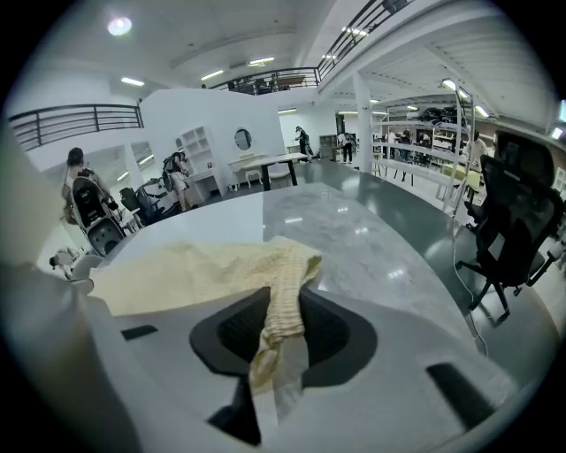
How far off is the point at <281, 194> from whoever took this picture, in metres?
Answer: 0.47 metres
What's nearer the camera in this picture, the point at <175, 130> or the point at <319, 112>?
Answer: The point at <175, 130>
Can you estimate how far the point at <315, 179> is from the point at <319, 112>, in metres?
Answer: 4.02 metres
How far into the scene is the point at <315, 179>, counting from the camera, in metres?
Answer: 3.15 metres
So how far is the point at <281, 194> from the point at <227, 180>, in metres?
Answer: 3.63 metres
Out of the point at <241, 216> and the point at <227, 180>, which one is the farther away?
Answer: The point at <227, 180>
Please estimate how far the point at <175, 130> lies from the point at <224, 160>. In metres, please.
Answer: 1.71 metres
